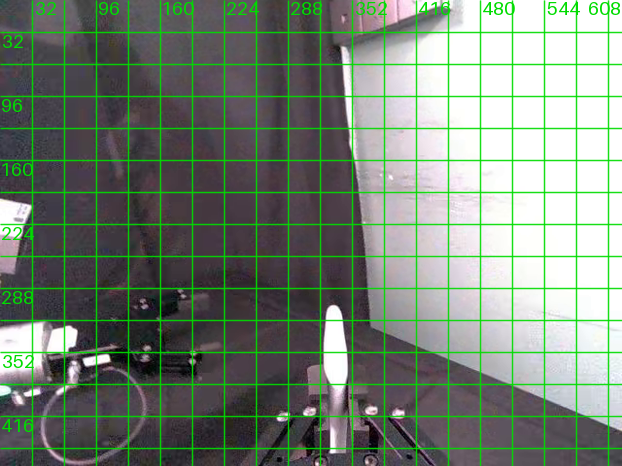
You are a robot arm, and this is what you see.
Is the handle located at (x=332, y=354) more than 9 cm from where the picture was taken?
Yes.

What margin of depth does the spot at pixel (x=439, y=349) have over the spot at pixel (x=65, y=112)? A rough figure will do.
Along the optical axis, the spot at pixel (x=439, y=349) lies beyond the spot at pixel (x=65, y=112) by 19 cm.

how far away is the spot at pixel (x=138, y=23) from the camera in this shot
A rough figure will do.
In this image, the depth of the spot at pixel (x=138, y=23) is roughly 70 cm.

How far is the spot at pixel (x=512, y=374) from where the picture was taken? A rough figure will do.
The spot at pixel (x=512, y=374) lies at roughly 74 cm from the camera.

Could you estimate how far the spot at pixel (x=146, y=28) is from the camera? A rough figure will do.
The spot at pixel (x=146, y=28) lies at roughly 71 cm from the camera.

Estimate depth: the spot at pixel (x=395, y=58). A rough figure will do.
The spot at pixel (x=395, y=58) sits 77 cm from the camera.

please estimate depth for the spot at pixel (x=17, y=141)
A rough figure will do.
Looking through the camera, the spot at pixel (x=17, y=141) is about 65 cm away.

